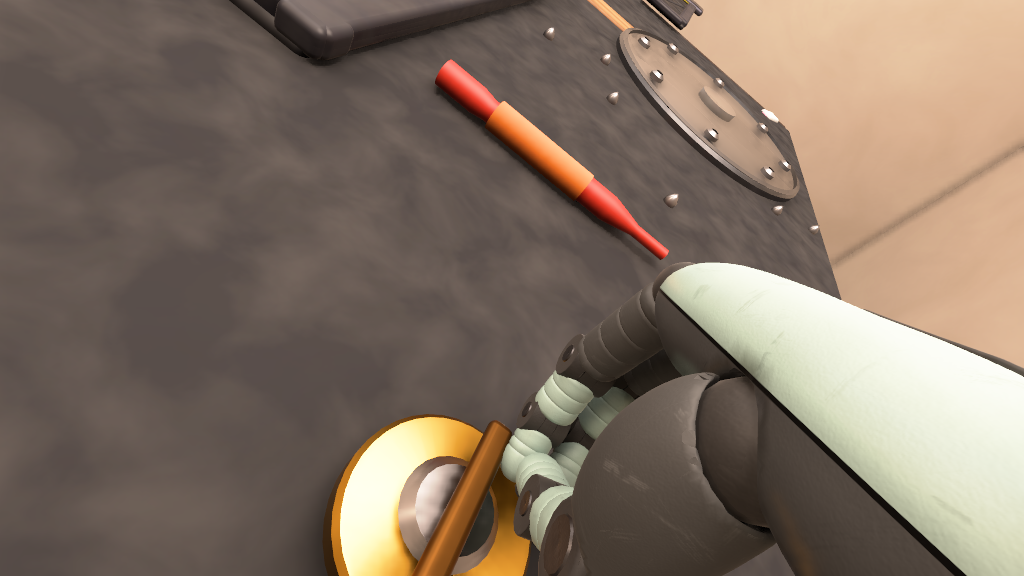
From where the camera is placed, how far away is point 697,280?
0.103 meters

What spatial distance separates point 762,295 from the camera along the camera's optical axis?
0.084 metres

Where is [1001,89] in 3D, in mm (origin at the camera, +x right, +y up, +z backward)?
(1531, 621, -1479)

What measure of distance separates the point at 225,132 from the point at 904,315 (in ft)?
6.113

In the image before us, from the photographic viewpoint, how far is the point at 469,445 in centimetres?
17.7

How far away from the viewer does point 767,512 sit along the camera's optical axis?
6.1 cm

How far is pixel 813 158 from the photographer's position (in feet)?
5.793

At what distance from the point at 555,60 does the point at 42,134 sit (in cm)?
48.1

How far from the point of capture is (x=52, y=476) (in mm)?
132

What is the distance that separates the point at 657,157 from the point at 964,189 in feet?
5.785

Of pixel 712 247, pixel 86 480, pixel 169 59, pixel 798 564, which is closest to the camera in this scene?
pixel 798 564

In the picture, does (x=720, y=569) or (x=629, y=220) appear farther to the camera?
(x=629, y=220)

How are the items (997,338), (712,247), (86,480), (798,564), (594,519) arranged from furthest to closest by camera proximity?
(997,338)
(712,247)
(86,480)
(594,519)
(798,564)

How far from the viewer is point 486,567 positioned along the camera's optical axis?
15.4 cm

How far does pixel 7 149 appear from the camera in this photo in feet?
0.576

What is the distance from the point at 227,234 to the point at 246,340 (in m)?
0.052

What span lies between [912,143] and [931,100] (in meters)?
0.142

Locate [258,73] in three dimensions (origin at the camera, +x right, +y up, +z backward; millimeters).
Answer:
(-145, 123, -271)

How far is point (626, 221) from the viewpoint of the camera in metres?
0.372

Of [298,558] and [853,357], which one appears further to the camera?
[298,558]

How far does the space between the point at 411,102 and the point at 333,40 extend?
0.204 ft

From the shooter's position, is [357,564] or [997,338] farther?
[997,338]

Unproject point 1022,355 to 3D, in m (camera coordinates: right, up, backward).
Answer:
(1.212, -0.160, -1.123)
